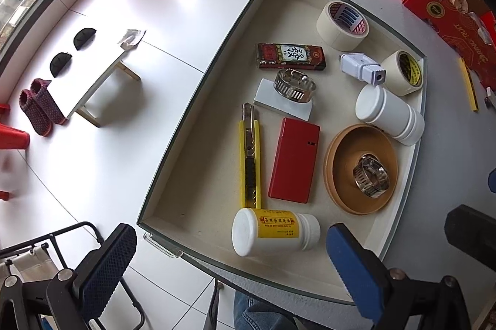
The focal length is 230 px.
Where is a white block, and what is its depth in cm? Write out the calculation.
Location: (268, 98)
Opposite edges: (257, 90), (311, 110)
Size in the image = √((311 - 257)² + (110 - 90)²) = 58 px
Actual size ≈ 4.9 cm
Distance = focal length · actual size / size in the image = 230 · 4.9 / 58 = 19.4 cm
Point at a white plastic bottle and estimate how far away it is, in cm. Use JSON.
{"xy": [260, 231], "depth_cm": 14.1}
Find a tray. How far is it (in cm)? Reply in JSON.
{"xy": [190, 208], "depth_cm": 18.7}
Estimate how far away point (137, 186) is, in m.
0.717
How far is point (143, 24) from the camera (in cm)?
76.6
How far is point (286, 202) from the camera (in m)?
0.187
